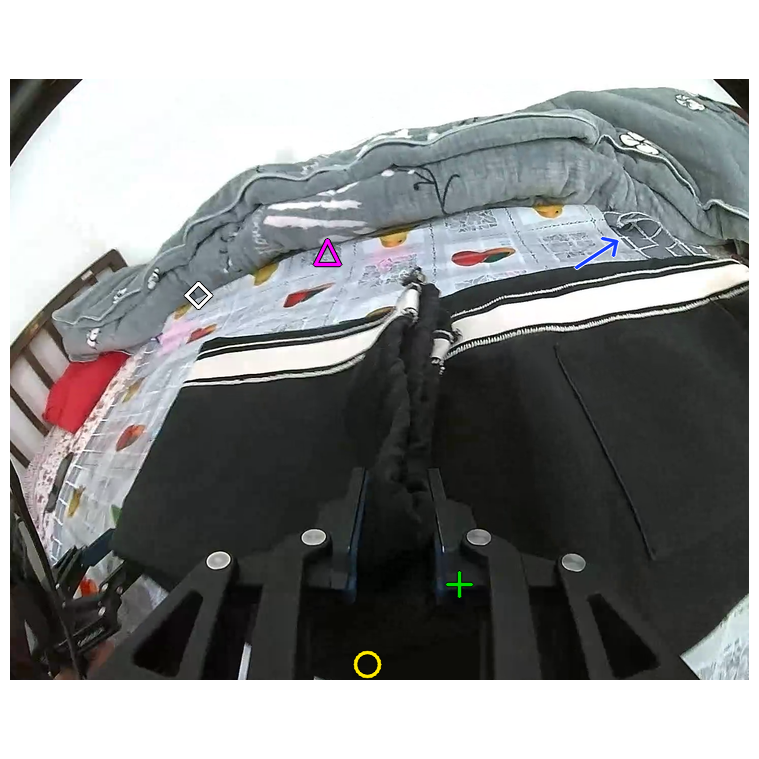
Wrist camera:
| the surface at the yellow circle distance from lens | 8.7cm |
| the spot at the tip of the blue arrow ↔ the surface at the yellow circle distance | 48.3cm |
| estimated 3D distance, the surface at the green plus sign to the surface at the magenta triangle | 50.8cm |
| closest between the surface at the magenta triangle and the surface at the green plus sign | the surface at the green plus sign |
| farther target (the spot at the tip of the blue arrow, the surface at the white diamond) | the surface at the white diamond |
